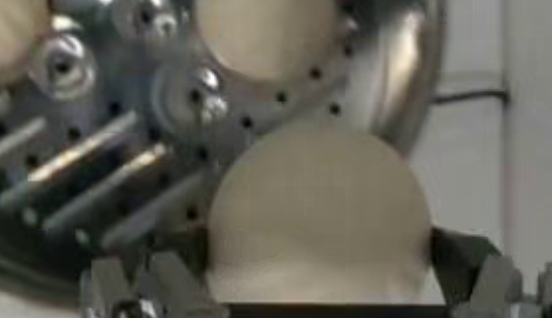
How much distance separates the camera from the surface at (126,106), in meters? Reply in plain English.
The z-distance from the camera to the surface at (126,106) is 0.350 meters.
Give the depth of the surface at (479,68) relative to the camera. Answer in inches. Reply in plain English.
The z-distance from the camera to the surface at (479,68) is 21.8 inches.
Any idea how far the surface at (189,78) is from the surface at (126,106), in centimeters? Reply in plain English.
The surface at (189,78) and the surface at (126,106) are 3.7 centimeters apart.
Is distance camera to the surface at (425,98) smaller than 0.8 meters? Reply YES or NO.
YES
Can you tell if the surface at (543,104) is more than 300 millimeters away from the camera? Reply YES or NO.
YES
